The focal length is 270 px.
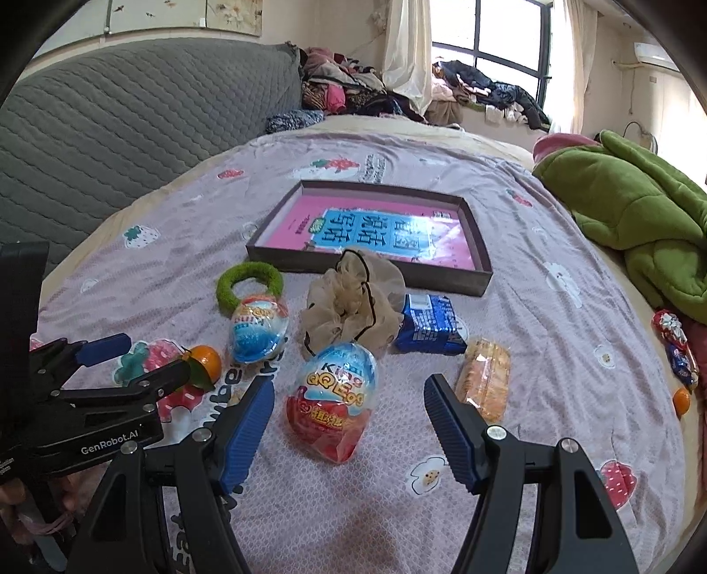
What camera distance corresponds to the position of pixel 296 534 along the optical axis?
0.125 meters

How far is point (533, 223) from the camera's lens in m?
0.439

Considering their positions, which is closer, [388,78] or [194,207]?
[194,207]

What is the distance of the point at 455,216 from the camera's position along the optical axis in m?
0.428

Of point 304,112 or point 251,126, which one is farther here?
point 304,112

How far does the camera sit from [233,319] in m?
0.213

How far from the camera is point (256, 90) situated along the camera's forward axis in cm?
93.4

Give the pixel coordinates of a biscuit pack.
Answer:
[484,380]

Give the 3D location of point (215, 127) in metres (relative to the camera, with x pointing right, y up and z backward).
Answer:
(-0.523, 0.702, -0.782)

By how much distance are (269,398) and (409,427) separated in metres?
0.115

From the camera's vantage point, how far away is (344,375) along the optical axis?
156 mm

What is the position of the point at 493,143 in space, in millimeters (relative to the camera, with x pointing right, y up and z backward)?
(773, 897, -1118)

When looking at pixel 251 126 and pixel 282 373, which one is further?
pixel 251 126

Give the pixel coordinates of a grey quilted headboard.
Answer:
[133, 124]

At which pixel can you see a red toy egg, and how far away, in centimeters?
[332, 398], 14.8 centimeters

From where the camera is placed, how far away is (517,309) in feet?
0.915

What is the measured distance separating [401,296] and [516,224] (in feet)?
1.220

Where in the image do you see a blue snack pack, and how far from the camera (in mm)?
(431, 325), 227 mm

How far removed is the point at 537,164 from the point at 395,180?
51.2cm

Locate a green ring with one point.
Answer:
[250,287]

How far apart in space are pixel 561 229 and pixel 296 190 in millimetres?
552

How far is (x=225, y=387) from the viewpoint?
0.205m

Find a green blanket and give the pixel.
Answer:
(641, 221)
